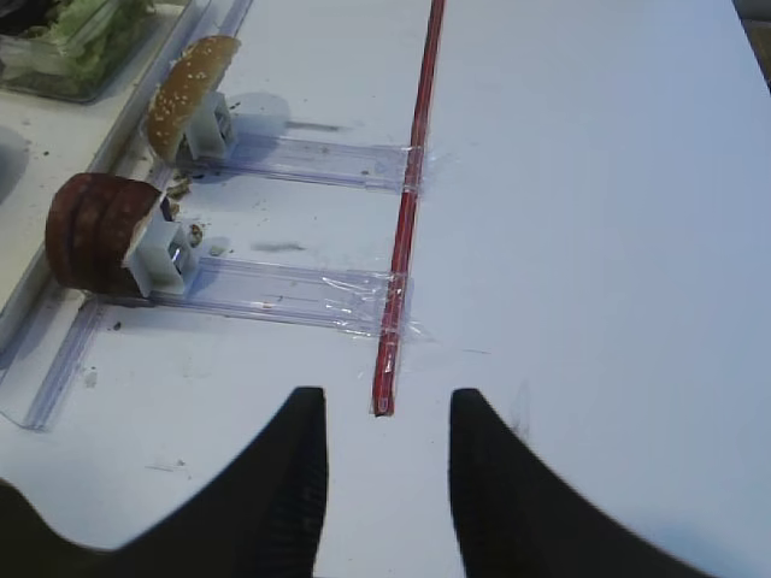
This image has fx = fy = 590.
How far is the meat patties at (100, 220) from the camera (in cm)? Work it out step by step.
Physical span ≈ 6.1 cm
Edges: (84, 290), (111, 175)
Apparent span = √((111 − 84)² + (290 − 175)²) = 118 px
Depth = focal length × physical span / apparent span = 590 × 6.1 / 118 = 30.5 cm
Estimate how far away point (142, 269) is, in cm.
30.7
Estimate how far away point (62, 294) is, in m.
0.333
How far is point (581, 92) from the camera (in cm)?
45.0
